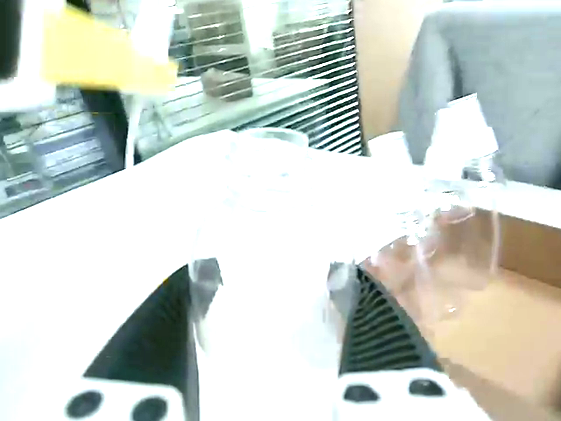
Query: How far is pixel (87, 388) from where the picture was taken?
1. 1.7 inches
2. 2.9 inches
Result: 2
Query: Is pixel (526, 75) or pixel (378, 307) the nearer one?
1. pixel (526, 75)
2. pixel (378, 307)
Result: 2
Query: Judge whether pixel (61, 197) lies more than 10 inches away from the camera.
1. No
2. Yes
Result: 2
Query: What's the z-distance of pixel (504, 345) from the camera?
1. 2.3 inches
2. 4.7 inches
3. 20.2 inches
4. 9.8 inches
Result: 4
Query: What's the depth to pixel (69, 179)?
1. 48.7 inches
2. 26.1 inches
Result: 2
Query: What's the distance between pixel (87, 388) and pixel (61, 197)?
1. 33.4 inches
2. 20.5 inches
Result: 2
